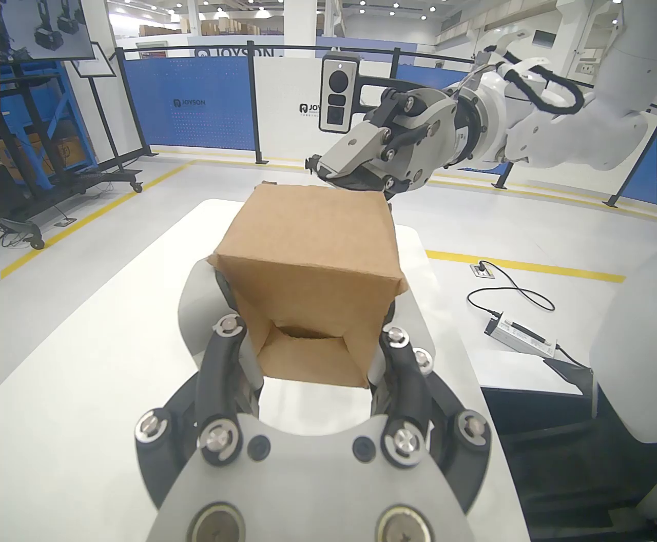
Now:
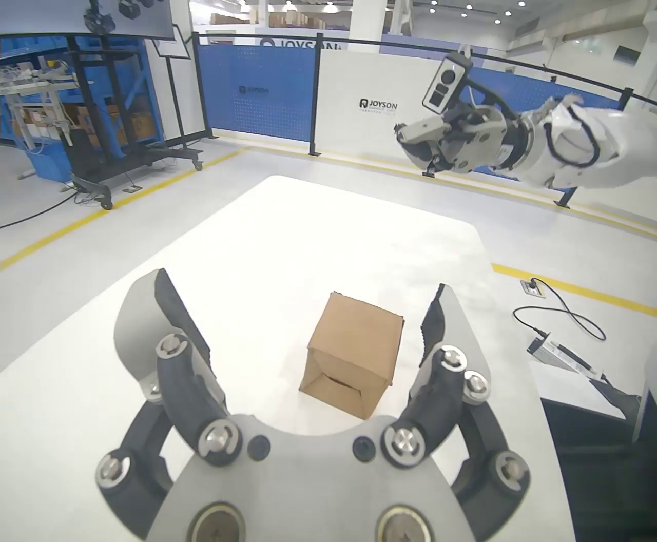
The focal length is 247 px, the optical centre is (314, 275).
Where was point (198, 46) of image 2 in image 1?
[124, 62]
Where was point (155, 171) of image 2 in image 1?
[89, 198]
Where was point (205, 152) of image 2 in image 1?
[144, 171]
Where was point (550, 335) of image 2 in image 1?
[503, 314]
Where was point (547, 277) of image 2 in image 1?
[494, 258]
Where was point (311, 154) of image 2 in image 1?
[258, 162]
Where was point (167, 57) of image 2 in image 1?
[90, 77]
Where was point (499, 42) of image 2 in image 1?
[427, 37]
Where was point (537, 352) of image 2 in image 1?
[494, 333]
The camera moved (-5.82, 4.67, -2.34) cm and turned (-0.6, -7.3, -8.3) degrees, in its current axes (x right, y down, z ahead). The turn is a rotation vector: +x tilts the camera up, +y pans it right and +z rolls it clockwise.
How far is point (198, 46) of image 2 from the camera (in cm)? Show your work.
Same point in image 1: (124, 62)
Lens distortion: too large to triangulate
Estimated depth ≈ 270.8 cm
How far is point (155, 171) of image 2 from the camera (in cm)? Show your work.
Same point in image 1: (89, 198)
Lens distortion: too large to triangulate
Estimated depth ≈ 231.3 cm
